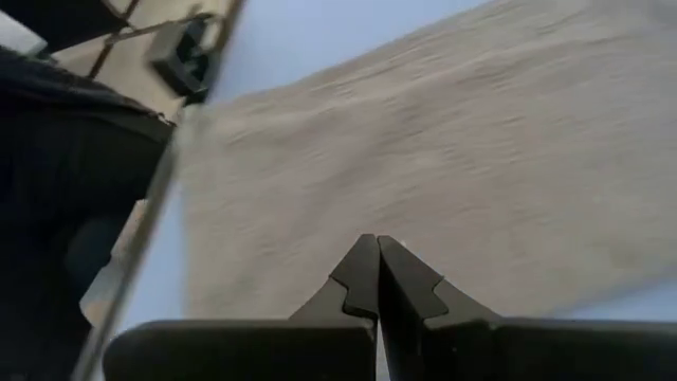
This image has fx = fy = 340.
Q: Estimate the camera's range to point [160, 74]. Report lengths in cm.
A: 27.6 cm
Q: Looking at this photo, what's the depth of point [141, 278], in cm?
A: 24.3 cm
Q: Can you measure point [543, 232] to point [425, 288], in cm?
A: 16.2 cm
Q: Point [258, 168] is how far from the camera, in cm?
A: 27.1 cm
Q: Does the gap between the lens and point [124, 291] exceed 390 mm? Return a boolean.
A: False
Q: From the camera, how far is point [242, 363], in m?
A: 0.035 m
